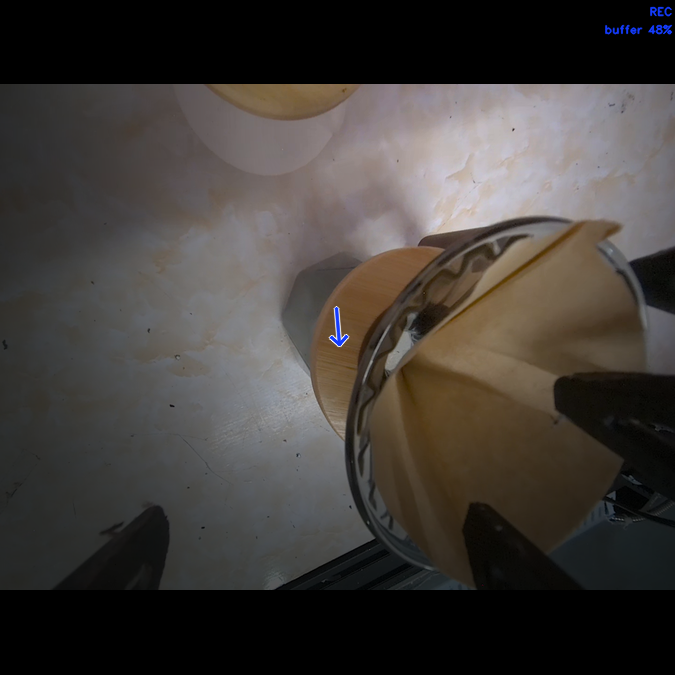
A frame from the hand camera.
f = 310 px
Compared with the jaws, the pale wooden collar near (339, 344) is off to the right.
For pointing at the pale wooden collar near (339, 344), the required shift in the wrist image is up.
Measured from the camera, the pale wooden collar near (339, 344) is 140mm away.
